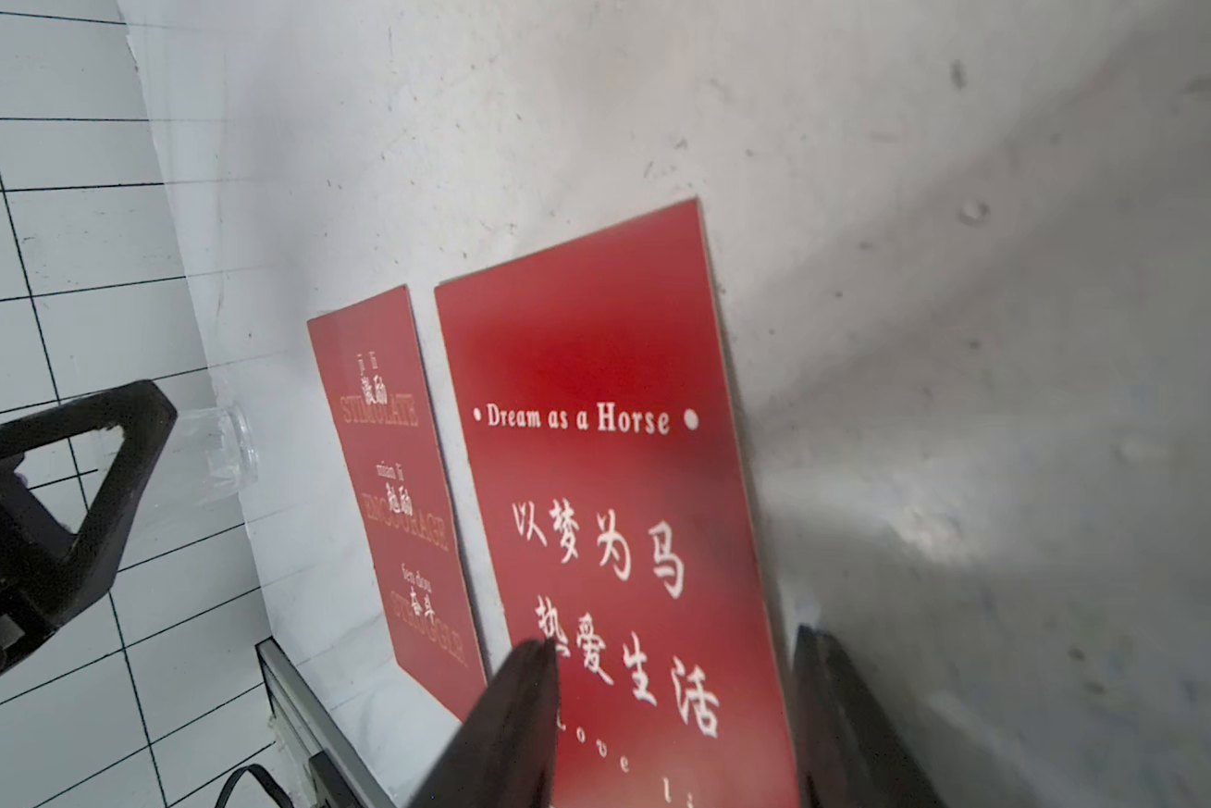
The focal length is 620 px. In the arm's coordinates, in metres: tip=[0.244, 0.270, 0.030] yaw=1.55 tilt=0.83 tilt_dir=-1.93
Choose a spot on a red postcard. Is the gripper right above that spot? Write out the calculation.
Red postcard: pixel (364, 339)
Going straight down, the gripper lands at: (741, 625)
Offset right in the image ≈ -0.169 m
Offset up in the image ≈ 0.016 m
Image right, in the arm's axes = (cos(yaw), sin(yaw)) = (cos(1.55), sin(1.55)) = (0.021, 1.000)
Image up, in the arm's axes = (-sin(yaw), cos(yaw)) = (-1.000, 0.021)
Move = offset right × image right + offset up × image up = -0.169 × (0.021, 1.000) + 0.016 × (-1.000, 0.021) = (-0.020, -0.169) m
Goal = tip + move = (0.244, 0.270) + (-0.020, -0.169) = (0.224, 0.101) m
Length of the move = √((-0.020)² + (-0.169)²) = 0.170 m
Lined up (within 0.02 m)? 0.170 ≥ 0.02, so no
